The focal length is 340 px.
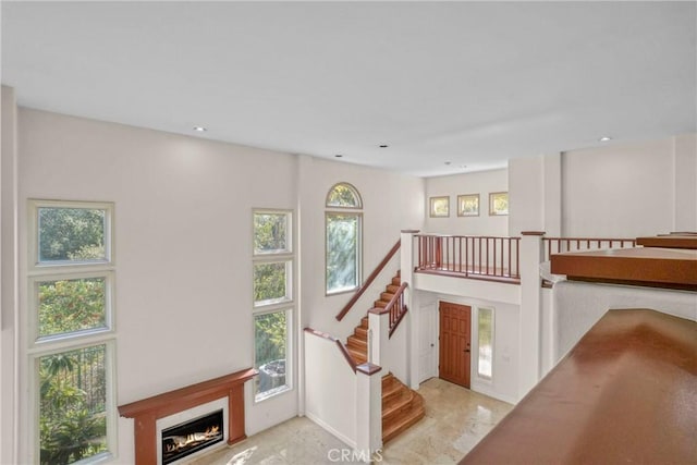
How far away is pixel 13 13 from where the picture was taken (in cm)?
191

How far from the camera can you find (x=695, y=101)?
3.26 meters

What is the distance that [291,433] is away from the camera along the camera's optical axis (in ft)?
16.8

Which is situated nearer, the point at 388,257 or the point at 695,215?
the point at 695,215

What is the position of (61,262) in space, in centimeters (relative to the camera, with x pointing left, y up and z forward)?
(307, -33, 365)

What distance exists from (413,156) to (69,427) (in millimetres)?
5743

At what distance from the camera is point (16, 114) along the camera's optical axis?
3.23m

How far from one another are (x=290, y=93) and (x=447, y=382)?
253 inches

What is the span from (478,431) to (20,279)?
616 cm

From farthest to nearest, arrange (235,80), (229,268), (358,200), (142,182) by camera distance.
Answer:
(358,200) > (229,268) > (142,182) > (235,80)

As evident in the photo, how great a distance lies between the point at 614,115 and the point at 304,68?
11.1 feet

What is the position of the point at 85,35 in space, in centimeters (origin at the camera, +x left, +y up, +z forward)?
(165, 124, 213)

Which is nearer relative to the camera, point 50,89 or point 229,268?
point 50,89

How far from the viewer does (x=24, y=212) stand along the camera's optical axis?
337 centimetres

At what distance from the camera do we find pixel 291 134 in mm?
4383

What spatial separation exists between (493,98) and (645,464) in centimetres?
344

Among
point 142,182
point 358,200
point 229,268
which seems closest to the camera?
point 142,182

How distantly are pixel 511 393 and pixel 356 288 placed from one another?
11.2 feet

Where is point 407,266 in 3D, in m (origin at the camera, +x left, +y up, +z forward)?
(-1.14, -0.65, 6.53)

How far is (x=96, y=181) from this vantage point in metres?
3.79

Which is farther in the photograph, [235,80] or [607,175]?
[607,175]

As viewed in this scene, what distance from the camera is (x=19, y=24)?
2.02 m

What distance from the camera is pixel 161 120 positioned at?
3807mm
